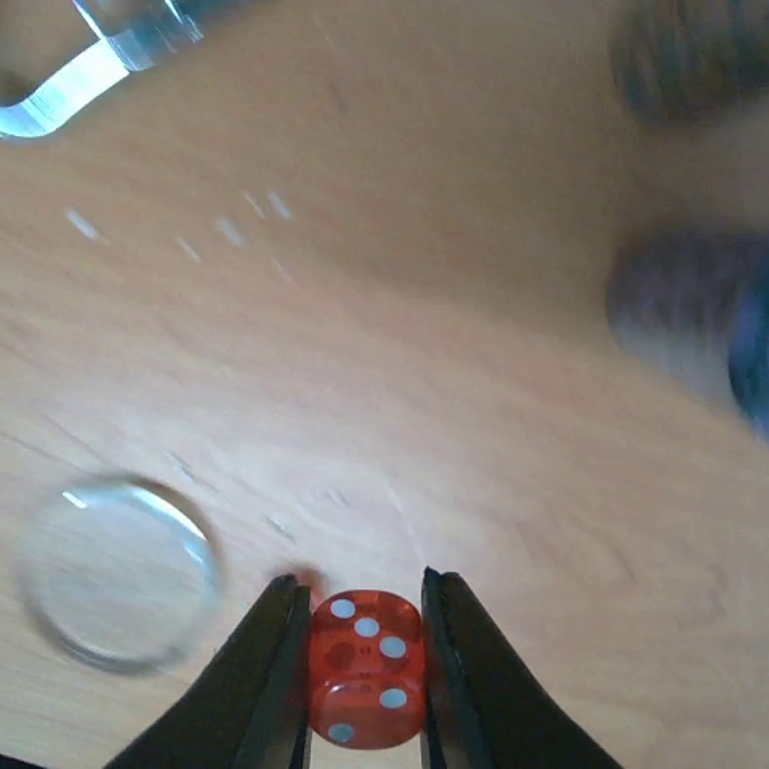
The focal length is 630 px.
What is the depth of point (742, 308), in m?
0.103
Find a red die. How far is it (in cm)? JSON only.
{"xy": [366, 657], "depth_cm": 8.4}
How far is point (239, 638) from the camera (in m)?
0.075
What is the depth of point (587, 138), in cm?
15.9
